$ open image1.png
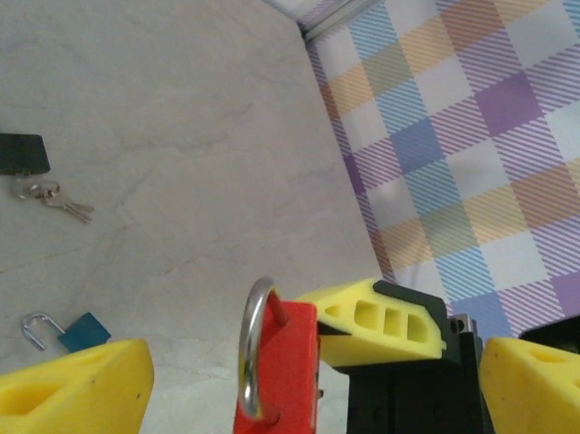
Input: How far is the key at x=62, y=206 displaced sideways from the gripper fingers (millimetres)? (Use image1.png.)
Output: 192 mm left
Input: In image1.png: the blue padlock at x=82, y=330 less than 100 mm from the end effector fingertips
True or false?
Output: false
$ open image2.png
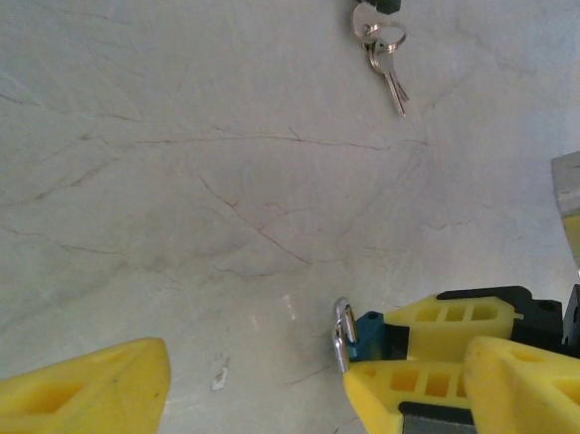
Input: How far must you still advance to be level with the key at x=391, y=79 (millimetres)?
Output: ~131 mm
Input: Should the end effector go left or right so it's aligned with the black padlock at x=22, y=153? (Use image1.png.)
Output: left
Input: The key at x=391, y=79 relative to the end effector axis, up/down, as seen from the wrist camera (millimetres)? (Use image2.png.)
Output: 47 mm up
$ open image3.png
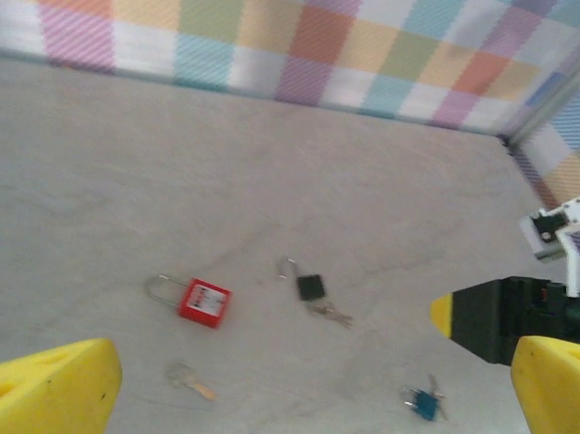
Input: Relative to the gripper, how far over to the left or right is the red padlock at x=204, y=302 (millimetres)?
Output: 113 mm left
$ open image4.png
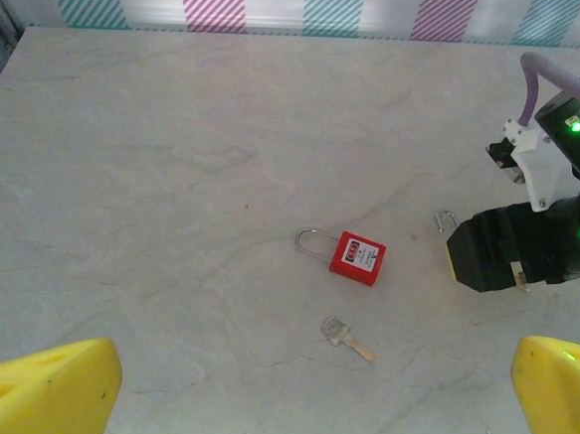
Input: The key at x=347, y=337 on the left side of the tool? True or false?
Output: false
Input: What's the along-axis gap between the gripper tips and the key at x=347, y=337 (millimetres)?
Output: ~197 mm
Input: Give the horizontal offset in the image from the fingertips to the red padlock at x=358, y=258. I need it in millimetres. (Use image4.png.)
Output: 43 mm right
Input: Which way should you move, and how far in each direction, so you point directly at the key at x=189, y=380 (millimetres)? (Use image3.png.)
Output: 120 mm left, 240 mm down
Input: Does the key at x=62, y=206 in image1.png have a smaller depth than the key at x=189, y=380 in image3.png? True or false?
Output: true
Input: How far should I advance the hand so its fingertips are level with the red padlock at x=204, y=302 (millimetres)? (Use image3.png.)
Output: ~258 mm
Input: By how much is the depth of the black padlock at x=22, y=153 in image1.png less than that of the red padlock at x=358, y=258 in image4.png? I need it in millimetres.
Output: 95 mm
